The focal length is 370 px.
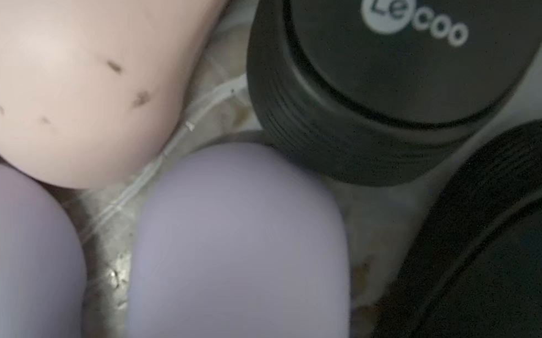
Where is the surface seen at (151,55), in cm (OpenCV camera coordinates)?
(-2.5, -2.2, 7.4)

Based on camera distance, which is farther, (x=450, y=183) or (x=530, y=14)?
(x=450, y=183)

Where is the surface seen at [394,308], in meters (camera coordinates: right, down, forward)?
(0.033, 0.036, 0.106)

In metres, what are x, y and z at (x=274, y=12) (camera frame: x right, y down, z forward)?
(0.000, -0.031, 0.081)

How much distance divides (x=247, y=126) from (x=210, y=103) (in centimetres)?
1.2

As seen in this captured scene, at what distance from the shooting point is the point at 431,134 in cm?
8.2

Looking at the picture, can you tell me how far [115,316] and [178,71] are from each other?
0.246 feet

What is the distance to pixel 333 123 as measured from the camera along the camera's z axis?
82mm

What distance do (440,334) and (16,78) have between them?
0.355 feet

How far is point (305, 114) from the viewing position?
8.4cm

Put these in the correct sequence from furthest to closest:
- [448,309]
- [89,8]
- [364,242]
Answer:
1. [364,242]
2. [448,309]
3. [89,8]

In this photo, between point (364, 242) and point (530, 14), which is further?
point (364, 242)

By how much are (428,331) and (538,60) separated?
2.88 inches

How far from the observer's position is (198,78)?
104 mm

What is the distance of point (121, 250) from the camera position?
0.108 m

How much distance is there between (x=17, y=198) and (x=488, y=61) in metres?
0.113

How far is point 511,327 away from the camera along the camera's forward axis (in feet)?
0.291

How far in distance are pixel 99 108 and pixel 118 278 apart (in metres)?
0.057

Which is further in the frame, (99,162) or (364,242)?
(364,242)

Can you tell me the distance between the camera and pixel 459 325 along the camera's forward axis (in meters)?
0.091

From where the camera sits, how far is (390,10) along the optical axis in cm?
7.5

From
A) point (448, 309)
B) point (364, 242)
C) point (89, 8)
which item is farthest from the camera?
point (364, 242)

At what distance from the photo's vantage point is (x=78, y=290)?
0.100m
